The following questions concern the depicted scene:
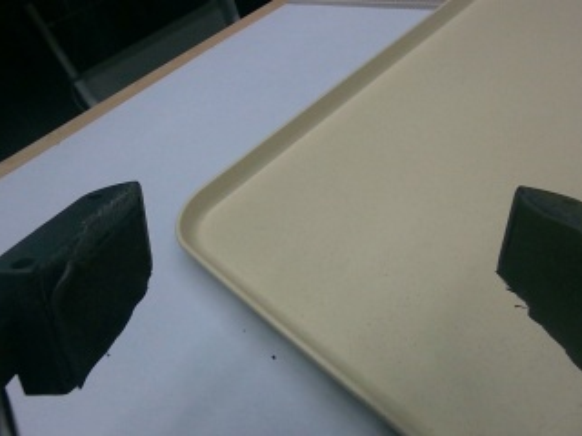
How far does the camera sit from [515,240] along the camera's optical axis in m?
0.089

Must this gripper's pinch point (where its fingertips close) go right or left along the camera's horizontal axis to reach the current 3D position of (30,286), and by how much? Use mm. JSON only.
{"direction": "left", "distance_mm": 51}

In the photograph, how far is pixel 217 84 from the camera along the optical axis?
38.6cm

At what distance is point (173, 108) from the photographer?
373mm

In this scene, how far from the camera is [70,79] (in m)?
1.472

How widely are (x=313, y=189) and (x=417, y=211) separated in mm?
61

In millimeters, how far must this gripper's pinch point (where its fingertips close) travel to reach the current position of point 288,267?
86

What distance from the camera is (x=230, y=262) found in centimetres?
20.6

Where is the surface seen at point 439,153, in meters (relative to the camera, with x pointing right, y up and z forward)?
(0.084, 0.037, 0.222)

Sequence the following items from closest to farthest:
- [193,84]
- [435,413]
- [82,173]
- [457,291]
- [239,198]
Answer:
[435,413] → [457,291] → [239,198] → [82,173] → [193,84]

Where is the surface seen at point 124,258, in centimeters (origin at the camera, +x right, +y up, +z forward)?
(-3.4, -0.8, 8.1)

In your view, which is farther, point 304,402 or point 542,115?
point 542,115

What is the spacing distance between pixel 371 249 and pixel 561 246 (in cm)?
11.3

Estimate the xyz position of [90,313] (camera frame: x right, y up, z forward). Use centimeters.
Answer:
(-3.6, -1.7, 7.0)

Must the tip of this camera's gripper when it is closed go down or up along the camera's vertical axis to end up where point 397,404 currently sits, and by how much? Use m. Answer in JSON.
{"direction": "down", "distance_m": 0.063}

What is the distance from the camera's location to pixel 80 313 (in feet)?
0.222

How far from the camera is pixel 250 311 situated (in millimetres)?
184

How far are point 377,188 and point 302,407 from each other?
12.0 centimetres

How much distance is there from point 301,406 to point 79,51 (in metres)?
1.722

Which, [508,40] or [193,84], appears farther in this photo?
[193,84]

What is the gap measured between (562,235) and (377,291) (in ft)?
0.332

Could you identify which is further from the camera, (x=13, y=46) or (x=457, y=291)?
(x=13, y=46)

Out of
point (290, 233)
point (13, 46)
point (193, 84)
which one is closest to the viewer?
point (290, 233)

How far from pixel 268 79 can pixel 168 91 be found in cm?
11.5

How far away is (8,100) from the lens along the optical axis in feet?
4.545

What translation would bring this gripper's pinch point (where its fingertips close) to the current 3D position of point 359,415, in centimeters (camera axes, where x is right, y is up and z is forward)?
(1.3, -6.8, 2.7)

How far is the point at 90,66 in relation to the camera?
154.1 centimetres
